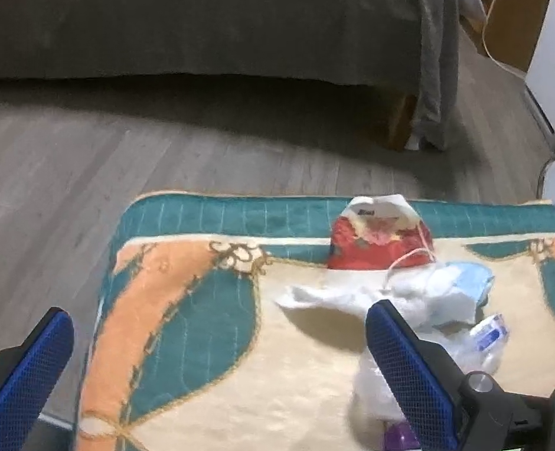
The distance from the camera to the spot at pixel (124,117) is 78.9 cm.
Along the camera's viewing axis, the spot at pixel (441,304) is 23.4 cm out.
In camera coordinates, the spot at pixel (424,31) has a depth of 52.7 cm.
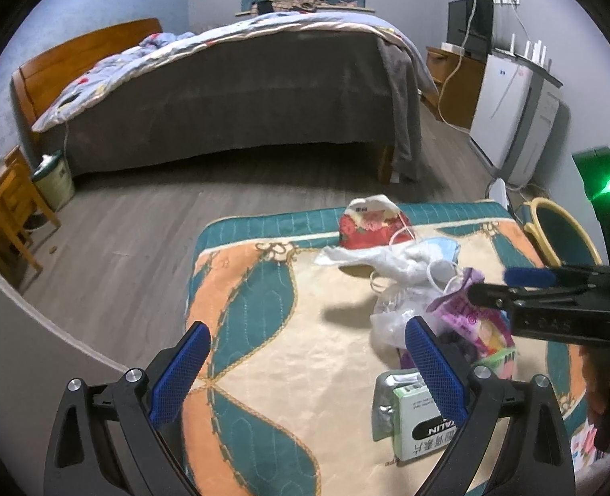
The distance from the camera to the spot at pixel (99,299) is 50.4 cm.
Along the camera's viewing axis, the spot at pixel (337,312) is 24.6 cm out.
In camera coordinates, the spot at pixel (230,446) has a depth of 15.5 cm.
